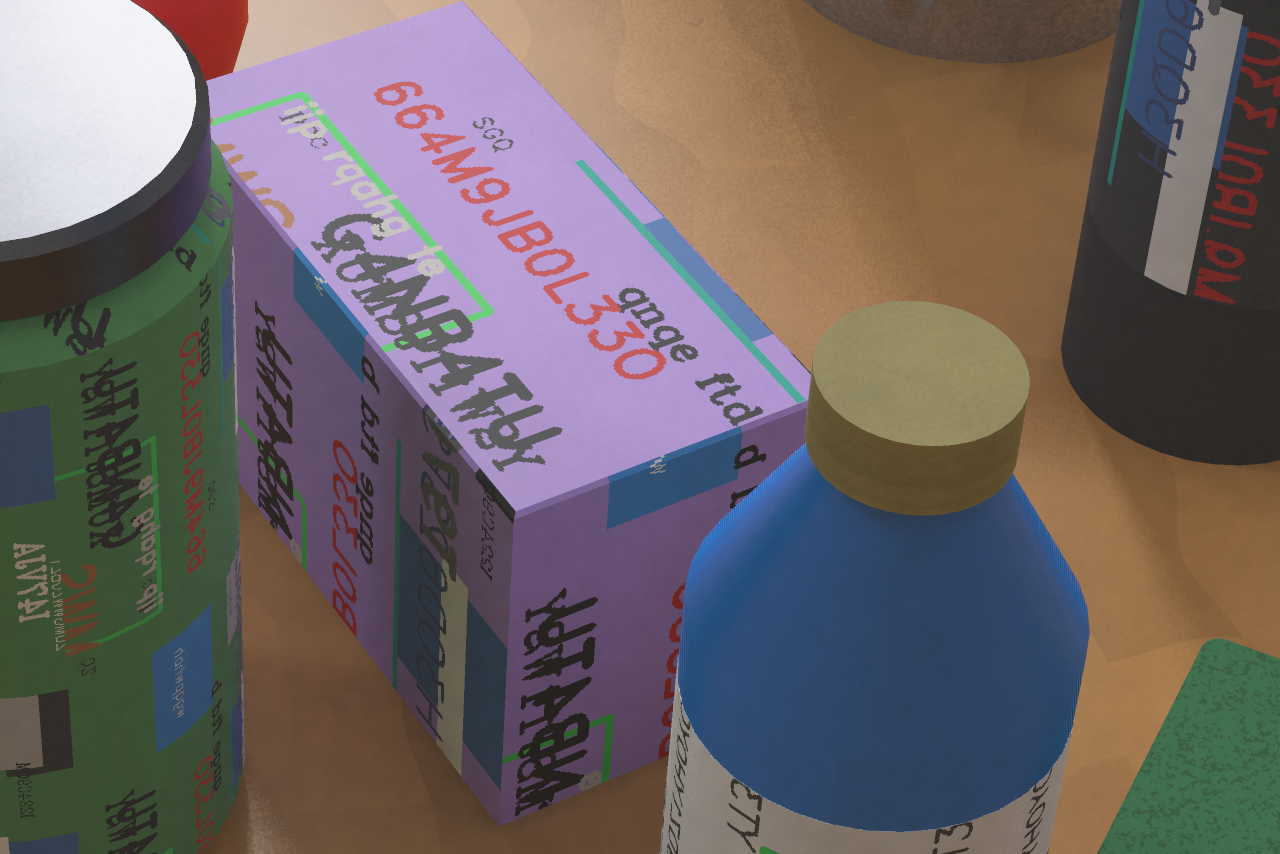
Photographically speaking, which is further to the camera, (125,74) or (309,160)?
(309,160)

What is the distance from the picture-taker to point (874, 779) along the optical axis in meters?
0.529

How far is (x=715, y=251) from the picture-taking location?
2.531ft

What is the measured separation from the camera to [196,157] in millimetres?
550

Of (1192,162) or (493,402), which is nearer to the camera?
(493,402)

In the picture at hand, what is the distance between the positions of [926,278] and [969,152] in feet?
0.144

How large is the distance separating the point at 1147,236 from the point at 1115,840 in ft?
0.462

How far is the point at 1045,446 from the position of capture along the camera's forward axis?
0.734m

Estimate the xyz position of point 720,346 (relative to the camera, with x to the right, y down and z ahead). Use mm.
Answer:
(14, -14, 635)

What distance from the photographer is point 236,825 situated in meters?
0.650

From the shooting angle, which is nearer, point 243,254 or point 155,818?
point 155,818

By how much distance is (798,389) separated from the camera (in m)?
0.628

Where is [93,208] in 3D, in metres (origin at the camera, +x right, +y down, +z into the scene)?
(-0.078, -0.031, 0.536)

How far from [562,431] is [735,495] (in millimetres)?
33

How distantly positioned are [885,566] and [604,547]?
0.352 feet

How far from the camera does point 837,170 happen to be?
0.794 meters

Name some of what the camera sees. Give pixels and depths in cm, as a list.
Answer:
- bottle [882, 618]: 52.1 cm

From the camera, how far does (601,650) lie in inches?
25.06
